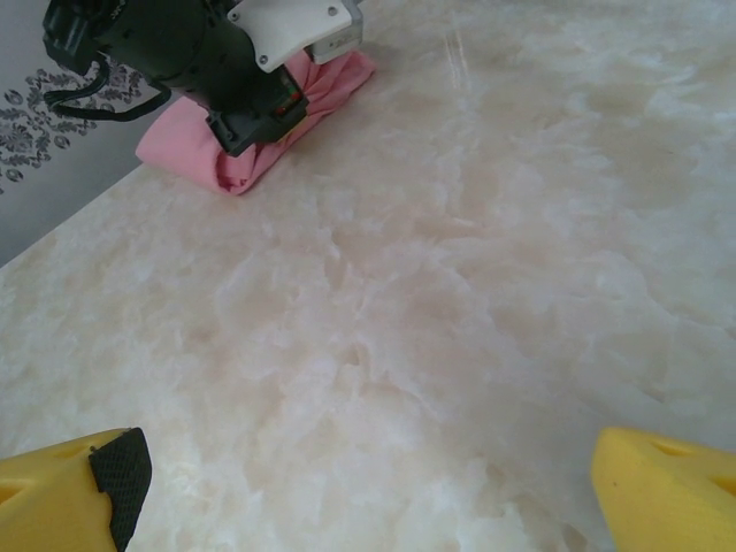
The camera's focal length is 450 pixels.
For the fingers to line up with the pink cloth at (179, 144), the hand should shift 6 in left.
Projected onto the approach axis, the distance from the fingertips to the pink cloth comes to 12 in.
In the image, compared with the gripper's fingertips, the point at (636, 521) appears lower.
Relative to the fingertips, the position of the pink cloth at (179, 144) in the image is higher.
